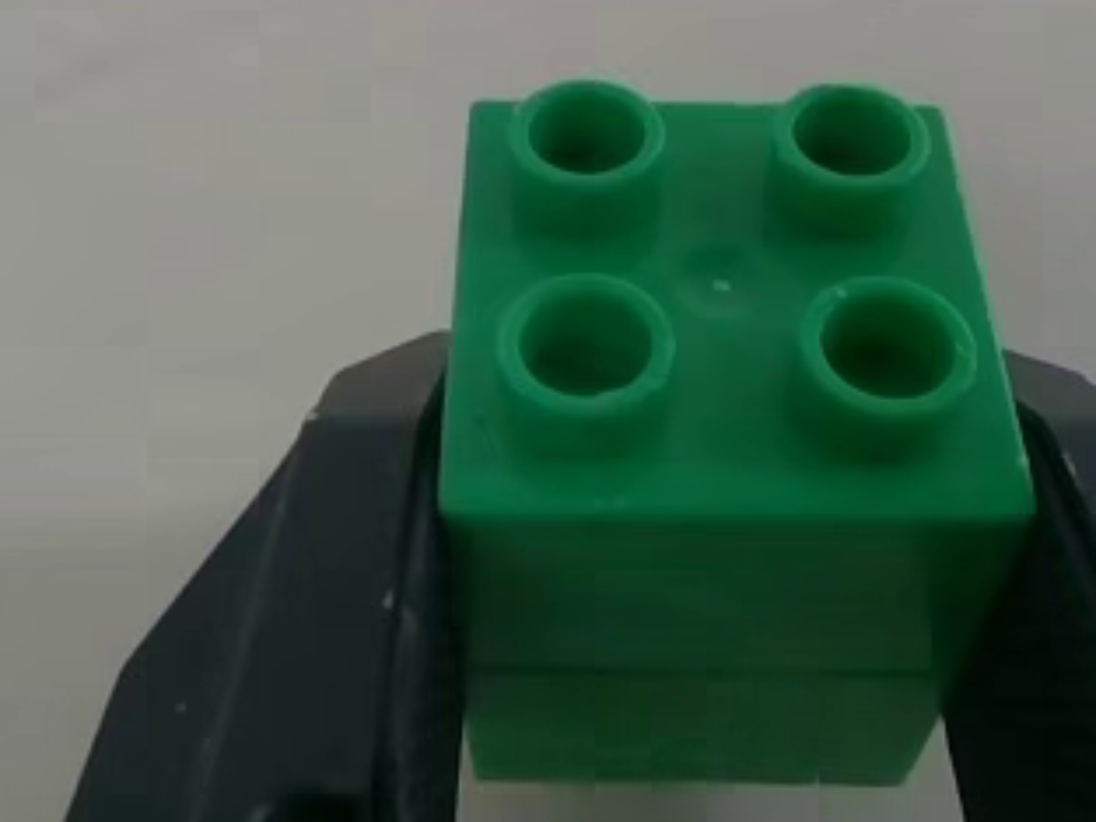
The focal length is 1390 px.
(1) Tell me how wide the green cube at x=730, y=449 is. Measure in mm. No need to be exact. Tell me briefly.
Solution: About 31 mm, judging by the image.
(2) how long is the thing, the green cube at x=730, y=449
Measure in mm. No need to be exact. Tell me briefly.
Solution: My estimate is 44 mm.
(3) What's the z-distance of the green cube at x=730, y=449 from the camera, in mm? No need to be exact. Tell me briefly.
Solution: Roughly 75 mm.
